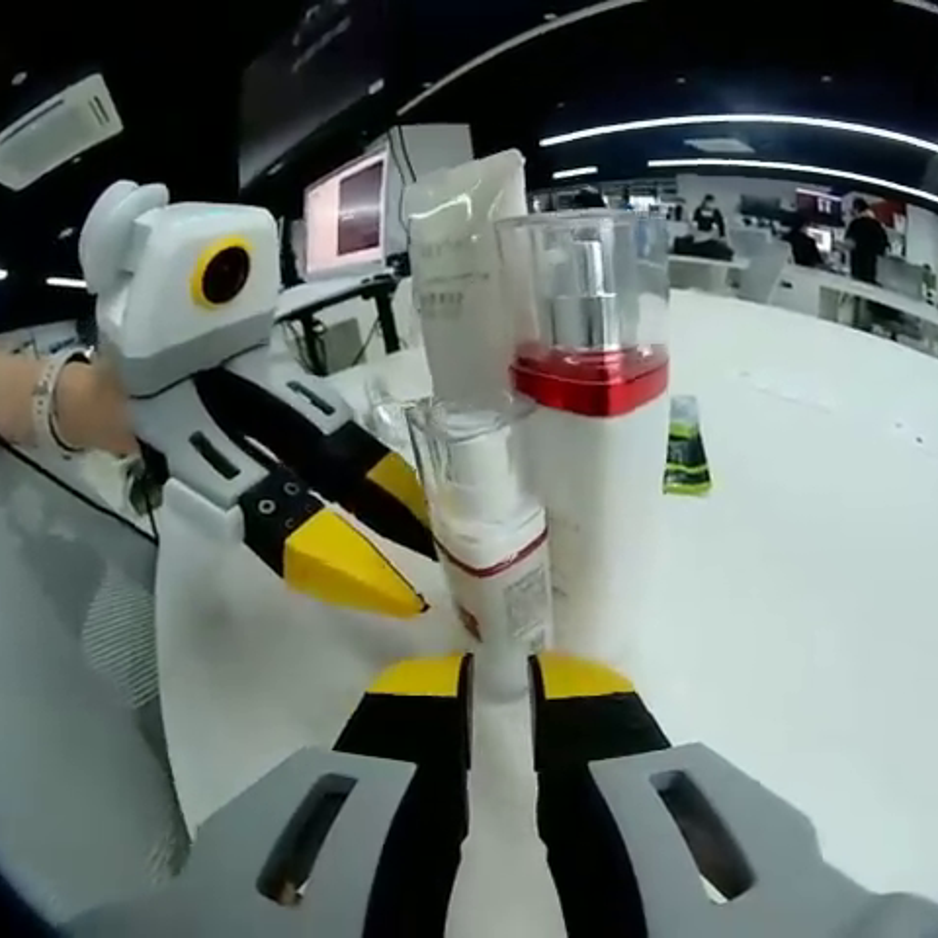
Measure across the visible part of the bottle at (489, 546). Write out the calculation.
Physical span ≈ 3.1 cm
Edges: (438, 554), (546, 538)
Span in pixels = √((546 − 438)² + (554 − 538)²) = 109 px
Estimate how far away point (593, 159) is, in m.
4.089
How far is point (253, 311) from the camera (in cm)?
13.7
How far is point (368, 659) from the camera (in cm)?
17.5
